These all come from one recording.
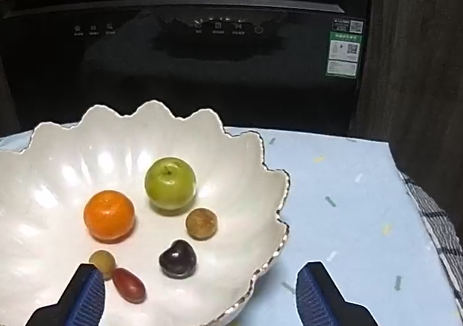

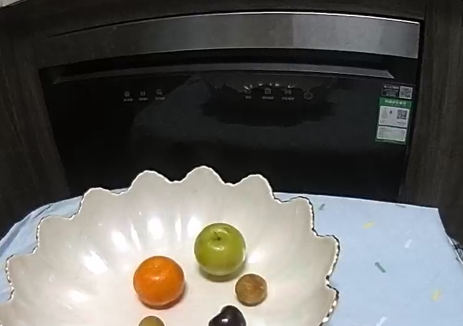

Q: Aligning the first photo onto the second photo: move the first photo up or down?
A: Down.
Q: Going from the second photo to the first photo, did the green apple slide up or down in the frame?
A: Up.
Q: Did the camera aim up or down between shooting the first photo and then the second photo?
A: Up.
